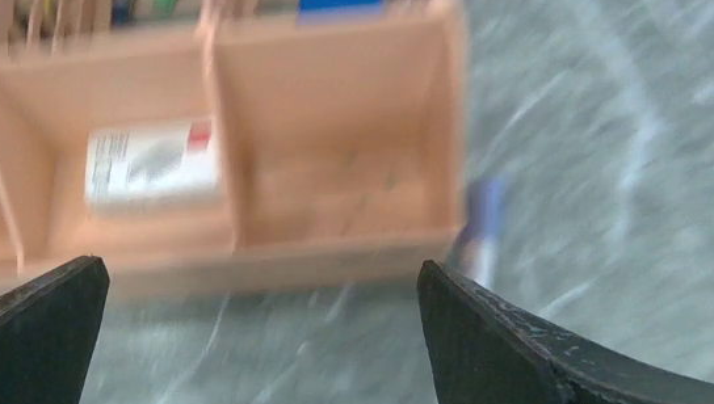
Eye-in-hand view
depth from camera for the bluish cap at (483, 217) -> It's 248 mm away.
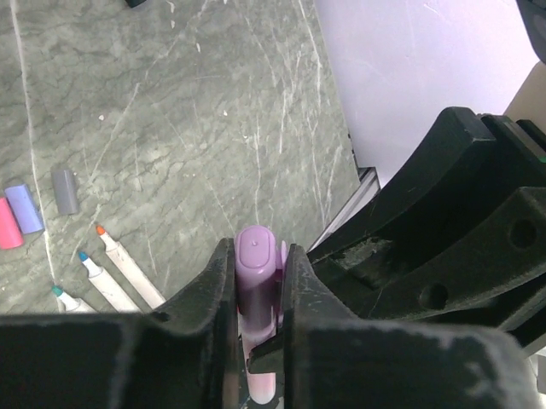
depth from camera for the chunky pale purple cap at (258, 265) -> It's 113 mm away.
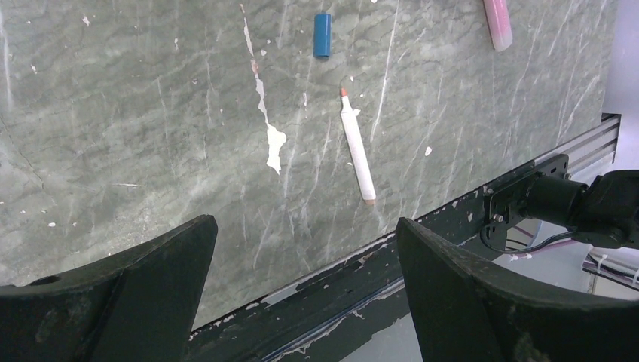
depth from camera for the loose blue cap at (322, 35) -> It's 248 mm away.
